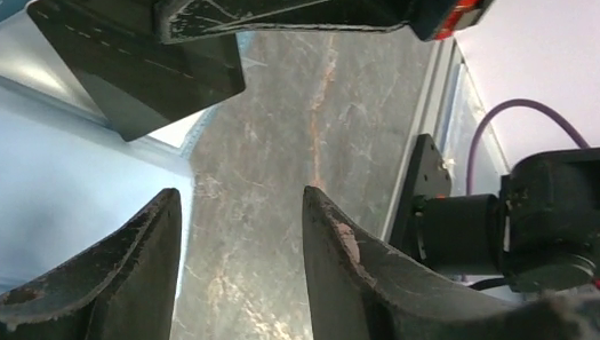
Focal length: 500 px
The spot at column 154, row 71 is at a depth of one hundred fifty-five millimetres.
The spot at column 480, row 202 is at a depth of three hundred ninety-five millimetres.
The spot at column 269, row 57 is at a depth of two hundred ninety-six millimetres.
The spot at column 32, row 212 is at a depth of one hundred fifty-three millimetres.
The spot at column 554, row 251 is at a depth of three hundred thirty-seven millimetres.
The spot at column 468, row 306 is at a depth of sixty-five millimetres.
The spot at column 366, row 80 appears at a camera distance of four hundred five millimetres.
